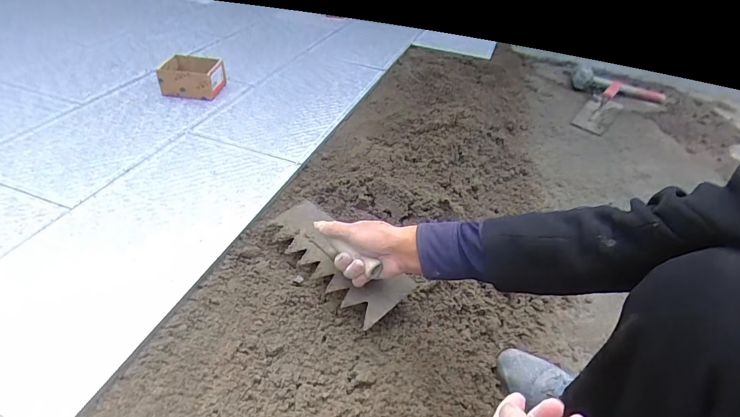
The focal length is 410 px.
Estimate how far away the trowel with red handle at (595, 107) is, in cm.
142.4
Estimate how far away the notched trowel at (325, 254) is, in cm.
65.0
